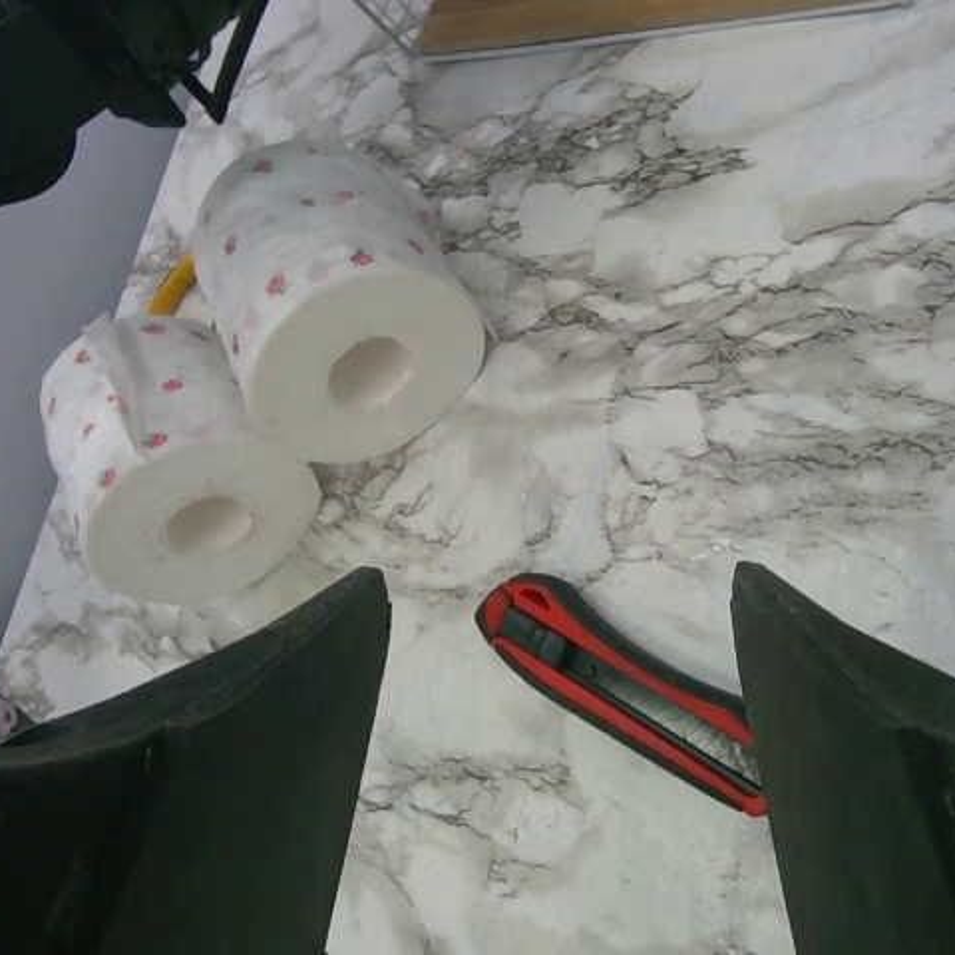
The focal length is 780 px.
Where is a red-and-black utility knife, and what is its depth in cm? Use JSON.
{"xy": [677, 721], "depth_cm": 27.1}
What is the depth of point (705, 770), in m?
0.26
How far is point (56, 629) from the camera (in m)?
0.56
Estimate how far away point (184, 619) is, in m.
0.47
